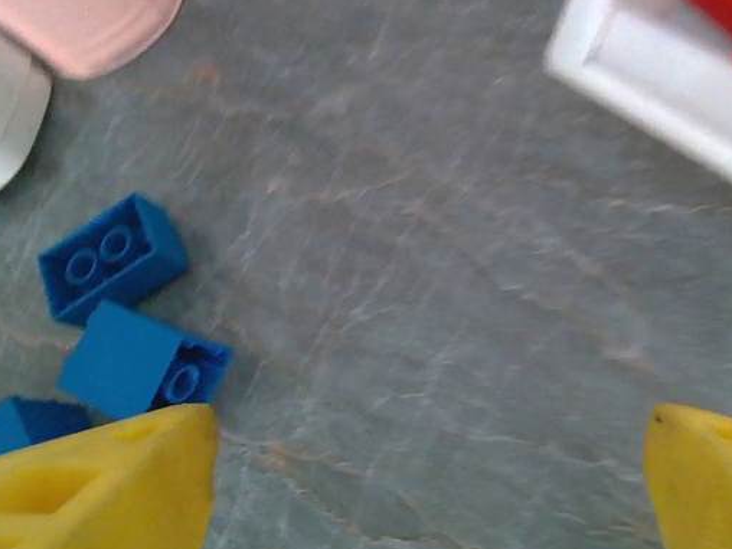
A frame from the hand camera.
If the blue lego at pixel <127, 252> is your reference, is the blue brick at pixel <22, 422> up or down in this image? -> Down
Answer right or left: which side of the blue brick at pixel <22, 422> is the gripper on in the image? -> Right
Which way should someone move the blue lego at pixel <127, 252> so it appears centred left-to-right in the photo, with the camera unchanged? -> Right
